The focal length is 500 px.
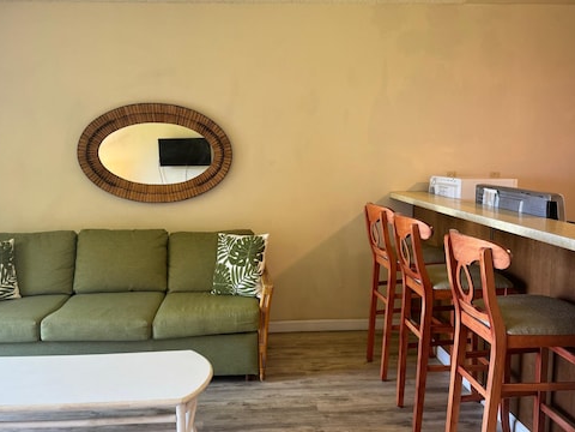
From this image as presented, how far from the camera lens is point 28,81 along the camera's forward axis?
351 cm

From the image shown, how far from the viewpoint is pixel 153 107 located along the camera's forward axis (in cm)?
359

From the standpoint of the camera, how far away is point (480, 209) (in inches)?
107

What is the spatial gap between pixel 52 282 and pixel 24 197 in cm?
75

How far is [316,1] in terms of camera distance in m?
3.65

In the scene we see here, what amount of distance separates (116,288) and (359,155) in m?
2.01

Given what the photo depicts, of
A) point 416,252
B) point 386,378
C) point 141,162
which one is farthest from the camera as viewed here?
point 141,162

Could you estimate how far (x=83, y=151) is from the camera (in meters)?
3.56

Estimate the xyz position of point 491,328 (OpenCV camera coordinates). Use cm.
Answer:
(73, 40, 182)

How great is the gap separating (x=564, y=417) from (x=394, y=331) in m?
1.68

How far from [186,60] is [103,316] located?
190cm

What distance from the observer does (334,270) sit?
391 centimetres

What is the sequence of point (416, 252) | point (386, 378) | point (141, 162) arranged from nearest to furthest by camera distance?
point (416, 252), point (386, 378), point (141, 162)

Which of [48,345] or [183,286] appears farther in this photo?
[183,286]

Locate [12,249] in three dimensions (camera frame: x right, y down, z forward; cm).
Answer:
(-184, 22, 326)

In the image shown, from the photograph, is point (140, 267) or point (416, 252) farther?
point (140, 267)

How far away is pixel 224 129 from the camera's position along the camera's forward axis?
3694 mm

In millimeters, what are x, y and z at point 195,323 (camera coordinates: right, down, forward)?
(-533, 623, 2879)

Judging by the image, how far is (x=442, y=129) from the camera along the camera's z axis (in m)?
3.88

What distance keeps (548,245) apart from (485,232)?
511mm

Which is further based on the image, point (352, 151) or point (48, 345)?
point (352, 151)

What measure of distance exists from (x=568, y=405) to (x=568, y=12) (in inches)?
118

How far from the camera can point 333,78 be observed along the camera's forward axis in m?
3.74
